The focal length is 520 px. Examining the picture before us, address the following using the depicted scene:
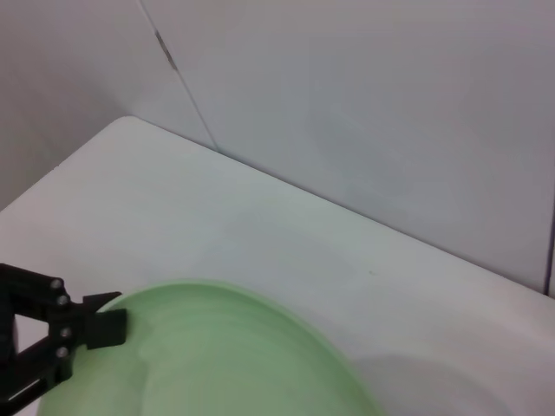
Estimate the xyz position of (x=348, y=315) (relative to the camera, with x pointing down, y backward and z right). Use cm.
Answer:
(9.2, -45.1, 5.6)

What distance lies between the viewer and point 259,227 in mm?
551

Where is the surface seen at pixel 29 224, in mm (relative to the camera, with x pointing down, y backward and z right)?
(19, -671, -322)

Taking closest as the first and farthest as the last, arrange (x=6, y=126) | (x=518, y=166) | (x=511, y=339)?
1. (x=518, y=166)
2. (x=511, y=339)
3. (x=6, y=126)

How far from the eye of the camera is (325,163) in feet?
1.645

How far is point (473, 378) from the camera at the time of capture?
15.27 inches

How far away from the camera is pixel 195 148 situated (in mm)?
680

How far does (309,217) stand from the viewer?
0.542 metres

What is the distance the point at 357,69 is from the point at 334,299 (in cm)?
20.1

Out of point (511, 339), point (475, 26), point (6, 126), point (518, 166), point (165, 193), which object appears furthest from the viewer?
point (6, 126)

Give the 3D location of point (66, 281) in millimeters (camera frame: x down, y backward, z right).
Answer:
(79, -578, -237)

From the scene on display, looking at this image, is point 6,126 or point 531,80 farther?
point 6,126

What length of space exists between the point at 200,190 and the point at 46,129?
0.779m

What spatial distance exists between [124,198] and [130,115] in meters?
0.187

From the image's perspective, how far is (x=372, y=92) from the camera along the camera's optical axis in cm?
38.4

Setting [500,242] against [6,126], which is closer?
[500,242]

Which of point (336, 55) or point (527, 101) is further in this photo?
point (336, 55)

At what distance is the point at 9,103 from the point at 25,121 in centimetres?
5.3

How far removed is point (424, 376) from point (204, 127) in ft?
1.280

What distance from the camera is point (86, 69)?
772 mm

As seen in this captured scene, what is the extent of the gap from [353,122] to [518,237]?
5.98 inches

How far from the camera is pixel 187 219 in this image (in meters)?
0.591

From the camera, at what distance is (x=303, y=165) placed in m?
0.538
